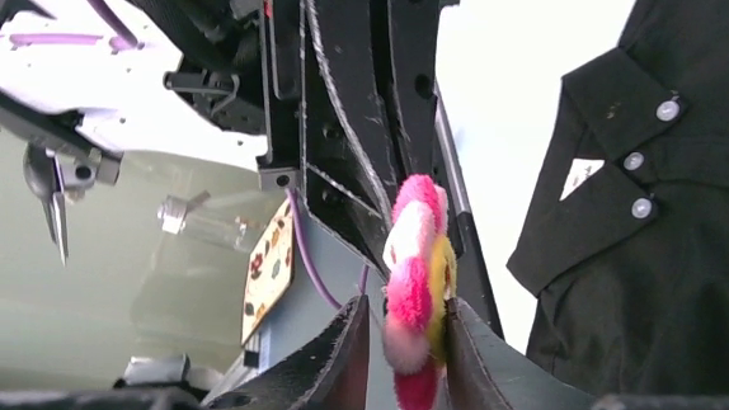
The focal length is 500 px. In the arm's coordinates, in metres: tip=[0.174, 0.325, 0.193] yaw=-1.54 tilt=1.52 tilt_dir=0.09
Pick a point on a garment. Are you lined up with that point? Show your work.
Garment: pixel (664, 250)
Spot straight below the gripper: (673, 391)
Gap right in the picture ≈ 0.006 m
Gap up in the picture ≈ 0.082 m
Picture right, in the arm's axes = (cos(yaw), sin(yaw)) = (cos(-1.54), sin(-1.54)) = (0.031, -1.000)
Picture up, in the arm's axes = (-sin(yaw), cos(yaw)) = (1.000, 0.031)
Move = gap right × picture right + gap up × picture up = 0.006 × (0.031, -1.000) + 0.082 × (1.000, 0.031) = (0.082, -0.003) m
New position = tip + move = (0.174, 0.325) + (0.082, -0.003) = (0.256, 0.322) m
Length of the move = √(0.082² + (-0.003)²) = 0.082 m
Lined up (within 0.02 m)? 0.082 ≥ 0.02, so no
